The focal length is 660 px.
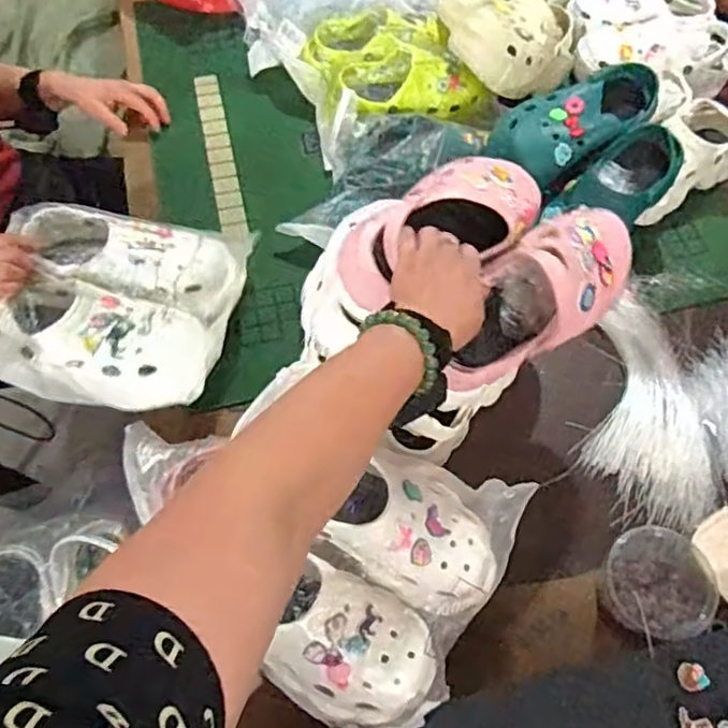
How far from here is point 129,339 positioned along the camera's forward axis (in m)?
0.735

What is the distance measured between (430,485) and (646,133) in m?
0.576

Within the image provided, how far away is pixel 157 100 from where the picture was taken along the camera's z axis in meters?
1.029

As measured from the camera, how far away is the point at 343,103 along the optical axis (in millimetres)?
973

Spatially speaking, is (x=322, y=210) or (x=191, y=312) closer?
(x=191, y=312)

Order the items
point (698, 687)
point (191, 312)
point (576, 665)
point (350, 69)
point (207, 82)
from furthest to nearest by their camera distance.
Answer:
point (207, 82) > point (350, 69) > point (191, 312) > point (576, 665) > point (698, 687)

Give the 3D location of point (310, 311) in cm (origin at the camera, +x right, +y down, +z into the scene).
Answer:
(-7.0, -6.8, 86.9)

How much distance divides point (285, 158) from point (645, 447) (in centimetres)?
66.7

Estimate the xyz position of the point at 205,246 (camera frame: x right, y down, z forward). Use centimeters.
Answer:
(-19.1, -14.2, 80.0)

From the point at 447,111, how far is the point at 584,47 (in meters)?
0.300

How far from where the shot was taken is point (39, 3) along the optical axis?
1.670m

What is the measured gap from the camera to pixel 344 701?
1.922 ft

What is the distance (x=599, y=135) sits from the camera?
0.871 meters

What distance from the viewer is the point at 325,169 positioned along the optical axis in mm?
1030

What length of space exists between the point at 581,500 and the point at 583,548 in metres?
0.057

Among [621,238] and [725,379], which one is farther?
[725,379]

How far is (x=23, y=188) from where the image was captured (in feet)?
3.315

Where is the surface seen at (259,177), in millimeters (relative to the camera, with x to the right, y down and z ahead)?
(-160, -284, 1013)

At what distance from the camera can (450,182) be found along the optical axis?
650mm

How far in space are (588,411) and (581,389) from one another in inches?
1.23

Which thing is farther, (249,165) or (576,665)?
(249,165)

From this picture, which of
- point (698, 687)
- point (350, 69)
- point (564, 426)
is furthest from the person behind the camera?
point (350, 69)

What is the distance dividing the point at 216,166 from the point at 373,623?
2.381ft
